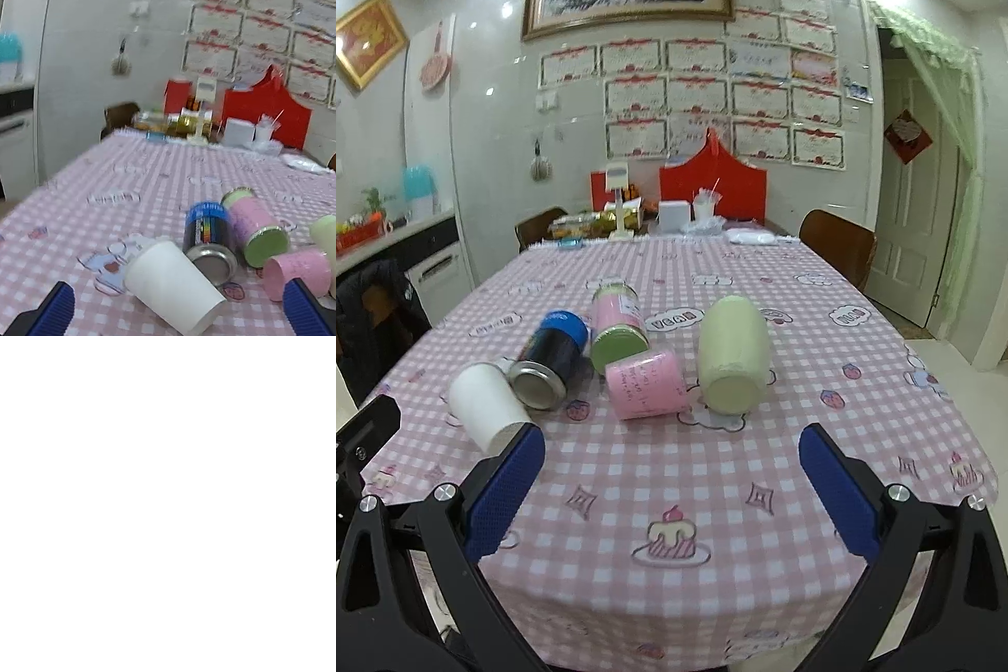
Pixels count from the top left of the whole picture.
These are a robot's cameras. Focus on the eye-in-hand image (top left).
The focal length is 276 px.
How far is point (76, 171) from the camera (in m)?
0.57
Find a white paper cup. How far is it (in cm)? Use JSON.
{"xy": [173, 288], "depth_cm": 24.1}
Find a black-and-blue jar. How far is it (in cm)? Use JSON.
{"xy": [209, 232], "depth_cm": 31.3}
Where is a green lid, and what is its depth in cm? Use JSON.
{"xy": [266, 248], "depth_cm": 34.8}
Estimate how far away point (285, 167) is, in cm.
85.3
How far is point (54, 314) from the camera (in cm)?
9.3
